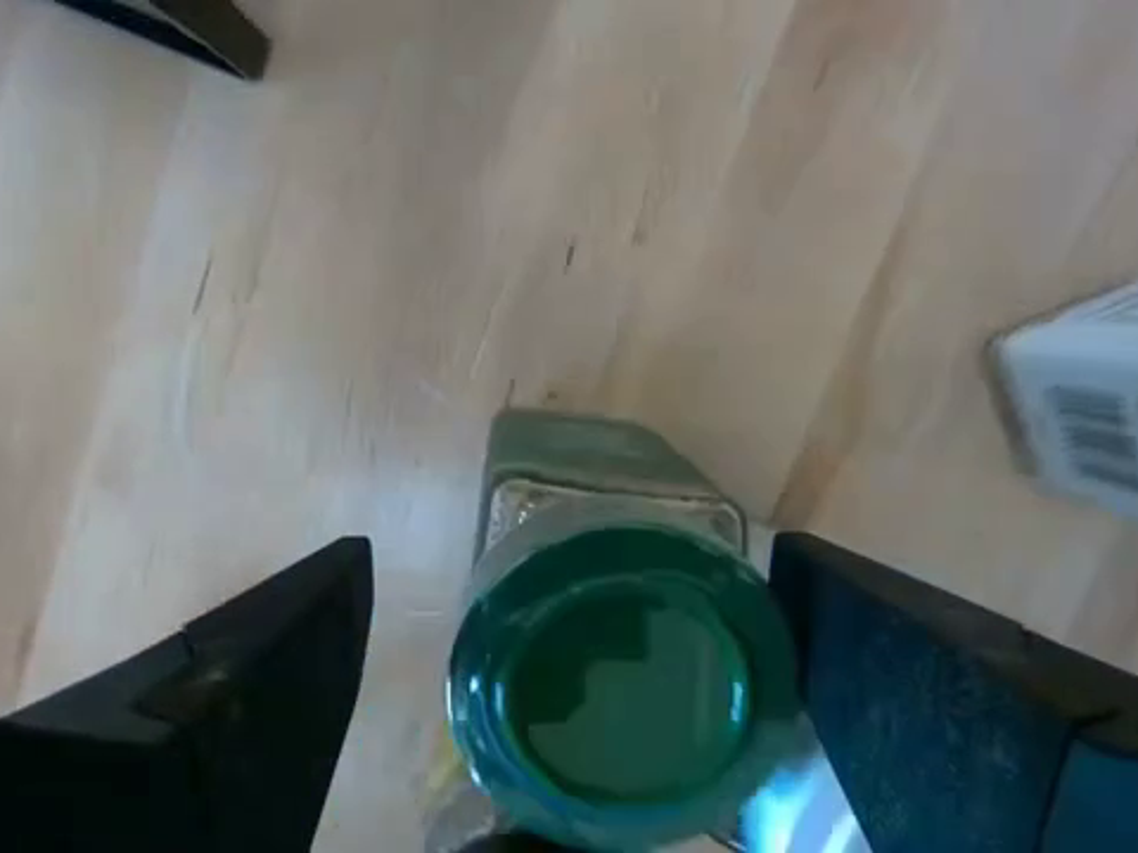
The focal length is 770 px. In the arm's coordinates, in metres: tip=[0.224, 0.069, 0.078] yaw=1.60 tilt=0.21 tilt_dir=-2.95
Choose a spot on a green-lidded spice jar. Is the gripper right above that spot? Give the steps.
Green-lidded spice jar: at (619, 664)
Spot straight below the gripper: (567, 568)
Error right in the picture ≈ 0.006 m
Error up in the picture ≈ -0.006 m
Picture right, in the arm's axes = (cos(yaw), sin(yaw)) = (cos(1.60), sin(1.60)) = (-0.029, 1.000)
Picture up, in the arm's axes = (-sin(yaw), cos(yaw)) = (-1.000, -0.029)
Move = error right · picture right + error up · picture up = 0.006 · (-0.029, 1.000) + (-0.006) · (-1.000, -0.029) = (0.006, 0.006) m
Goal = tip + move = (0.224, 0.069) + (0.006, 0.006) = (0.230, 0.075) m
Length of the move = √(0.006² + 0.006²) = 0.008 m
Lined up (within 0.02 m)? 0.008 < 0.02, so yes
